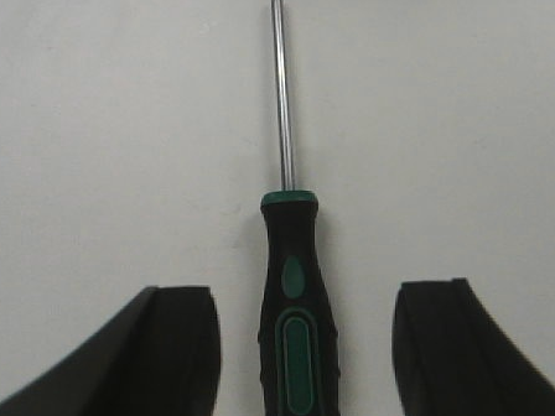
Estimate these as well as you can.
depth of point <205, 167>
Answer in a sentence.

The camera's distance to point <205, 167> comes out to 0.288 m.

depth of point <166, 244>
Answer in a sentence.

The camera's distance to point <166, 244> comes out to 0.283 m.

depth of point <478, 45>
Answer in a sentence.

The camera's distance to point <478, 45> comes out to 0.288 m.

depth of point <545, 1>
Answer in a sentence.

The camera's distance to point <545, 1> comes out to 0.288 m.

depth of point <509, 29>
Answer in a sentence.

The camera's distance to point <509, 29> comes out to 0.288 m.

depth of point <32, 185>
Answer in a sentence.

The camera's distance to point <32, 185> comes out to 0.292 m.

